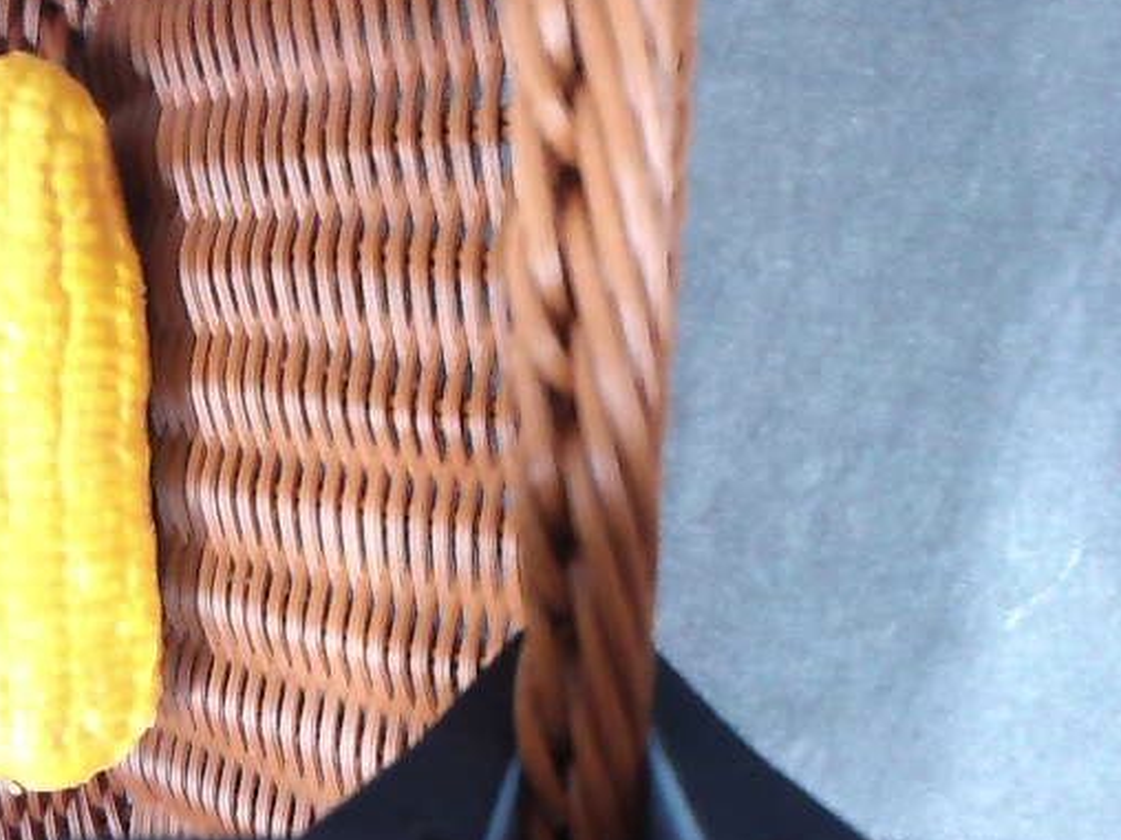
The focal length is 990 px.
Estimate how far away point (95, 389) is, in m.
0.199
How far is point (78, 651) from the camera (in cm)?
19.6
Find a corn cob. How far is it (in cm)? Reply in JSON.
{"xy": [20, 417], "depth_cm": 19.1}
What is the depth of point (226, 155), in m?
0.200
